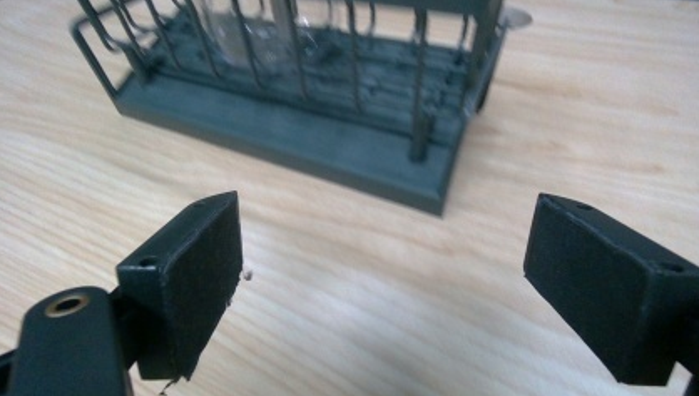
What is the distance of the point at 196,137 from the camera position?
0.747 feet

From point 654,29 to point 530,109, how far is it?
0.541 feet

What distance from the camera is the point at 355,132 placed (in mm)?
193

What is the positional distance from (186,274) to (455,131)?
14.6 cm

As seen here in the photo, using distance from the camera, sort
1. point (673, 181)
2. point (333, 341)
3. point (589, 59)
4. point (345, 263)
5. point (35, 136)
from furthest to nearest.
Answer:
1. point (589, 59)
2. point (35, 136)
3. point (673, 181)
4. point (345, 263)
5. point (333, 341)

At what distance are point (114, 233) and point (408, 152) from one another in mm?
155

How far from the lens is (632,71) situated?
0.256 m

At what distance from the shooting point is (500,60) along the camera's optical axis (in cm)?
27.3

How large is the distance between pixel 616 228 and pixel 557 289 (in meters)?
0.019

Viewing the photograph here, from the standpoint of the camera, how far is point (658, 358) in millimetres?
65

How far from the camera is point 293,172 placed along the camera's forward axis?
205 mm

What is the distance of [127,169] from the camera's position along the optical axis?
0.703ft

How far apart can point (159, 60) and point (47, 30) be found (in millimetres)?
218

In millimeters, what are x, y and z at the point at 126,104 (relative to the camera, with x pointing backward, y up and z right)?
(-238, 62, -148)

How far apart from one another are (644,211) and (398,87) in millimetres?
136

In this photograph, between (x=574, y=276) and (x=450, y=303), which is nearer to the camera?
(x=574, y=276)

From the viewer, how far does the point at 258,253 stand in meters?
0.171

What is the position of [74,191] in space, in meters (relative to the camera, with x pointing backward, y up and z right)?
(-0.205, 0.004, -0.157)

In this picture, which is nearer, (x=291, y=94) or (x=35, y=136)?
(x=291, y=94)

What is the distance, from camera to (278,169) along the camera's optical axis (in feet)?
0.681

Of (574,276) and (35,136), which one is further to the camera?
(35,136)

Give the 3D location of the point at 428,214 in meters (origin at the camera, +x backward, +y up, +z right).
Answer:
(-0.181, -0.008, 0.039)

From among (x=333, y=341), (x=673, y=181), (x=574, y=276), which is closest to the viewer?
(x=574, y=276)
